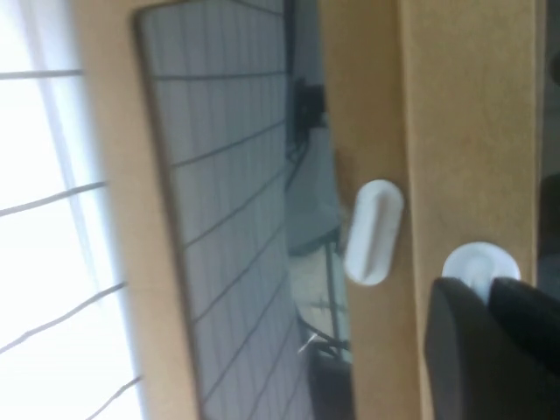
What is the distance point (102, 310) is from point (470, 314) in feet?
0.645

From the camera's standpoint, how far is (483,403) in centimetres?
6.6

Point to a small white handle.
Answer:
(477, 261)

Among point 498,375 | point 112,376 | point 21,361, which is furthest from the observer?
point 112,376

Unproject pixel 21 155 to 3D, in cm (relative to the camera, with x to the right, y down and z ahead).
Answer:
(-9.8, -2.4, 20.8)

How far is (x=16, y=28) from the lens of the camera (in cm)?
20.1

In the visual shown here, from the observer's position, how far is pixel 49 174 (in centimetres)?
22.0

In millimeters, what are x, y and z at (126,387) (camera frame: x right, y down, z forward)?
(-73, 85, 265)

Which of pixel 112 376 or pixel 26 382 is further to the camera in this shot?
pixel 112 376

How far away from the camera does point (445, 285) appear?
111mm

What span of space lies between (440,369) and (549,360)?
0.080 feet

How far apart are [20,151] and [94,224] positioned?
4.9cm

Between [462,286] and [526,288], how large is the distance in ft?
0.042

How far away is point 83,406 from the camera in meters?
0.242

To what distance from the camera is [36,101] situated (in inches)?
8.24

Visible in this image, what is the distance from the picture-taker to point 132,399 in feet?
0.878

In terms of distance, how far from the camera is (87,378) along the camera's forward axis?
24.4 cm

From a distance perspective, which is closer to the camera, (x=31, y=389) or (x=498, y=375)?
(x=498, y=375)
